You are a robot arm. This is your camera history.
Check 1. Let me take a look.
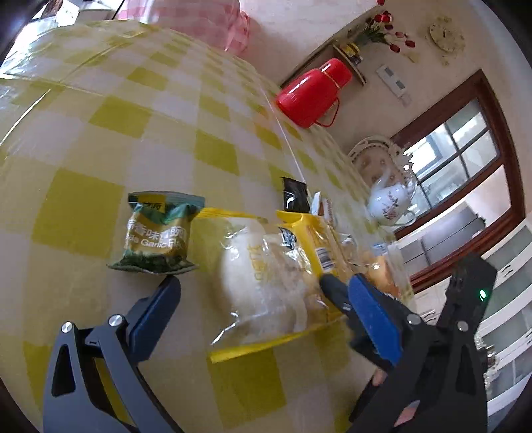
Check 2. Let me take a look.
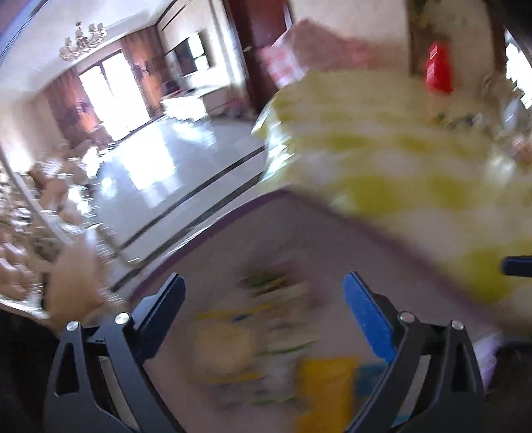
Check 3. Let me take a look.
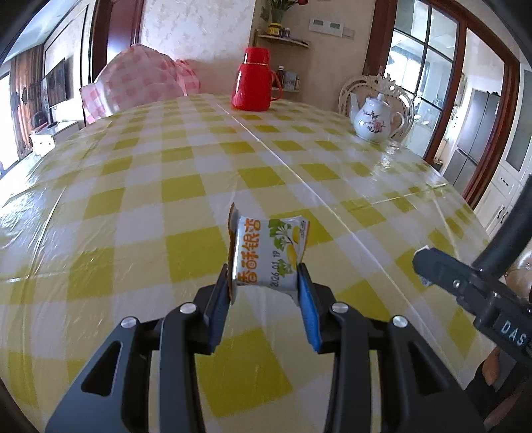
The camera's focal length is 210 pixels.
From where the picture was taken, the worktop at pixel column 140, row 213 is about 8.1 in away.
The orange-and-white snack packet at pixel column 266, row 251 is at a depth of 4.3 in.
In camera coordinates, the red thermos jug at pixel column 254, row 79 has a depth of 22.1 in.
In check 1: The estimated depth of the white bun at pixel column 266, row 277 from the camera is 4.7 in.
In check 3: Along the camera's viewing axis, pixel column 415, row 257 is 4.4 in out.
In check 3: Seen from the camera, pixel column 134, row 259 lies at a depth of 6.3 in.
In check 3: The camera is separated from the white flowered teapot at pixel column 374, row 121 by 20.4 in.
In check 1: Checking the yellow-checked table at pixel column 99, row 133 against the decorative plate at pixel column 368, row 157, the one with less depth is the yellow-checked table.
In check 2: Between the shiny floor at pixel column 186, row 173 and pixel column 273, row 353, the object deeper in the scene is the shiny floor at pixel column 186, row 173.
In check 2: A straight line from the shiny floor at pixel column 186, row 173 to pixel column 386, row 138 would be 76.2 in long.
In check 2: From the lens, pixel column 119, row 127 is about 136.5 in away.
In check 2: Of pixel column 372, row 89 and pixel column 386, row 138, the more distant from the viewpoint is pixel column 372, row 89.
